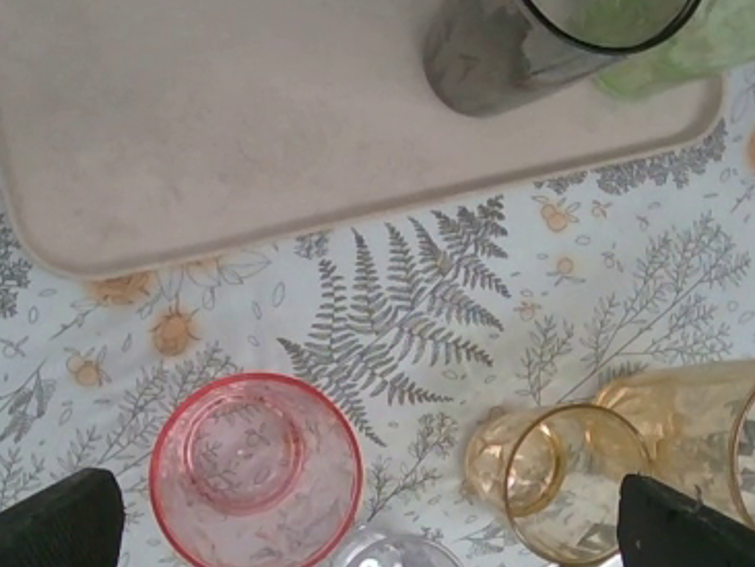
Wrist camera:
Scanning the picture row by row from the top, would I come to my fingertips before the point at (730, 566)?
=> yes
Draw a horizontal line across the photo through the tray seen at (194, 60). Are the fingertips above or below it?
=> below
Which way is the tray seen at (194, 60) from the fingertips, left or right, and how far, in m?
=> left 0.085 metres
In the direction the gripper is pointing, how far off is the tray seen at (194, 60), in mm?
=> 290 millimetres
